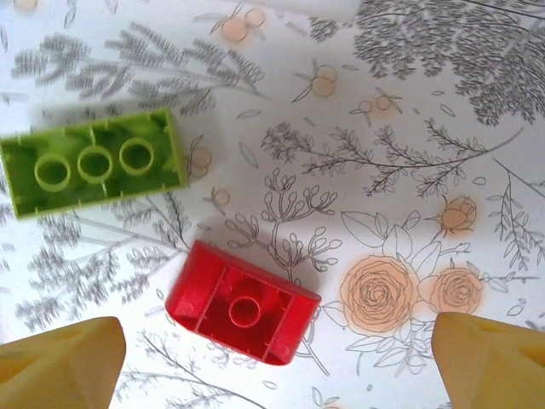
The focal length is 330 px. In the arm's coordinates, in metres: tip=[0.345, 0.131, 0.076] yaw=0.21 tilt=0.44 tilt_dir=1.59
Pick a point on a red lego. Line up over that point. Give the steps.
Red lego: pixel (230, 302)
Where the gripper would land: (267, 288)
Gap right in the image ≈ -0.016 m
Gap up in the image ≈ -0.005 m
Image right, in the arm's axes = (cos(yaw), sin(yaw)) = (cos(0.21), sin(0.21)) = (0.978, 0.208)
Image up, in the arm's axes = (-sin(yaw), cos(yaw)) = (-0.208, 0.978)
Move = gap right × image right + gap up × image up = -0.016 × (0.978, 0.208) + (-0.005) × (-0.208, 0.978) = (-0.015, -0.008) m
New position = tip + move = (0.345, 0.131) + (-0.015, -0.008) = (0.330, 0.123) m
Length of the move = √((-0.015)² + (-0.008)²) = 0.017 m
Lined up before moving (within 0.02 m)? 0.017 < 0.02, so yes
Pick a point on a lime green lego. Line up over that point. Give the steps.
Lime green lego: pixel (117, 158)
Where the gripper would land: (267, 288)
Gap right in the image ≈ -0.061 m
Gap up in the image ≈ 0.056 m
Image right, in the arm's axes = (cos(yaw), sin(yaw)) = (cos(0.21), sin(0.21)) = (0.978, 0.208)
Image up, in the arm's axes = (-sin(yaw), cos(yaw)) = (-0.208, 0.978)
Move = gap right × image right + gap up × image up = -0.061 × (0.978, 0.208) + 0.056 × (-0.208, 0.978) = (-0.071, 0.042) m
New position = tip + move = (0.345, 0.131) + (-0.071, 0.042) = (0.274, 0.173) m
Length of the move = √((-0.071)² + 0.042²) = 0.082 m
Lined up before moving (within 0.02 m)? 0.082 ≥ 0.02, so no
